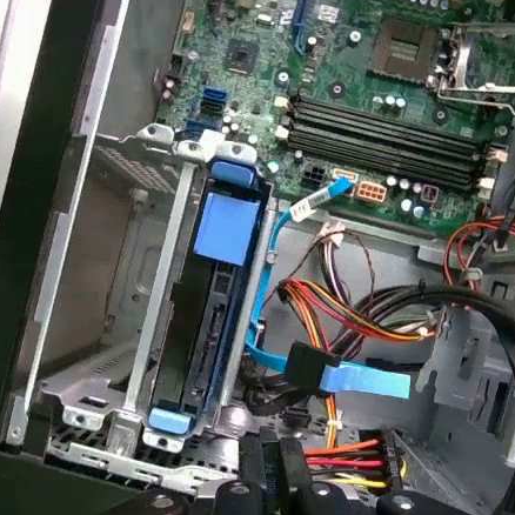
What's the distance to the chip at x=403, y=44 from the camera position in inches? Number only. 12.8
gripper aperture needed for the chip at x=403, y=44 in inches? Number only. 1.6
